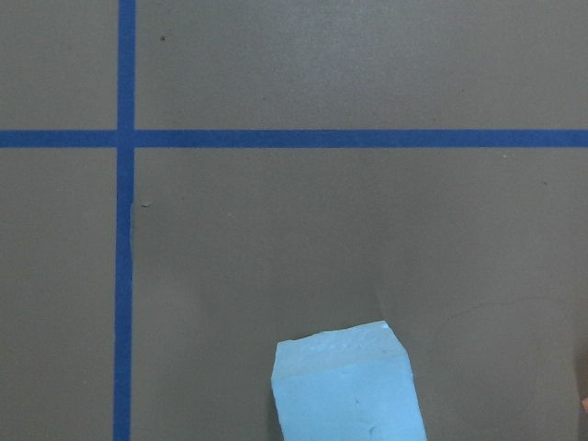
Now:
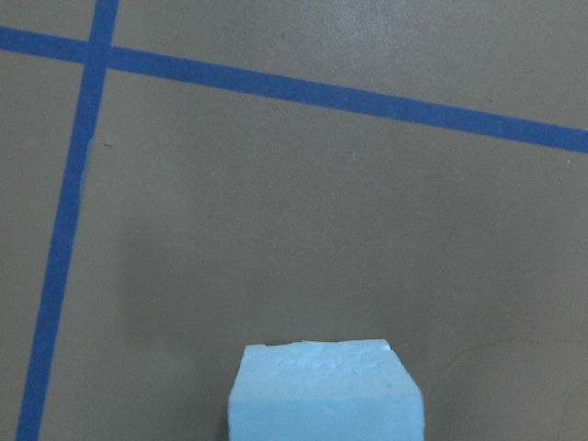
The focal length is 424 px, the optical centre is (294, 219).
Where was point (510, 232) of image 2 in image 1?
[468, 220]
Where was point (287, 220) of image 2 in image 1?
[292, 240]
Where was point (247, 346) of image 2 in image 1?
[278, 343]
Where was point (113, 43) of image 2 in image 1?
[136, 128]
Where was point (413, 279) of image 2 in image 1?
[398, 269]
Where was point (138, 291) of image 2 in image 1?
[187, 314]
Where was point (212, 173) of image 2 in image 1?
[228, 213]
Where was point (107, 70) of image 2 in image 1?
[135, 149]
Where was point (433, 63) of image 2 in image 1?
[384, 99]
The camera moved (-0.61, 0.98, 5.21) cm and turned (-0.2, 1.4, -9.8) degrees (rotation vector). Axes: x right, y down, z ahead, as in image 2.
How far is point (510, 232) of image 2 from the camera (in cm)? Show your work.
Same point in image 1: (468, 220)
Lens distortion: small
With the camera's turn undone = (468, 220) rotated by (0.2, -1.4, 9.8) degrees = (453, 247)
Parallax in x = 453 - 510 = -57 px
Pixels from centre = 453 - 294 = 159 px
Depth = (focal length × move right - pixels from centre × move ahead) / parallax = (424 × (-0.61) - 159 × 5.21) / (-57) = (-258.64 - 828.39) / (-57) = -1087.03 / (-57) = 19.1 cm
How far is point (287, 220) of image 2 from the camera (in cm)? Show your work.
Same point in image 1: (292, 240)
Lens distortion: small
With the camera's turn undone = (292, 240) rotated by (0.2, -1.4, 9.8) degrees = (278, 237)
Parallax in y = 237 - 220 = 17 px
Pixels from centre = 237 - 219 = 18 px
Depth = (focal length × move down - pixels from centre × move ahead) / parallax = (424 × 0.98 - 18 × 5.21) / 17 = (415.52 - 93.78) / 17 = 321.74 / 17 = 18.9 cm
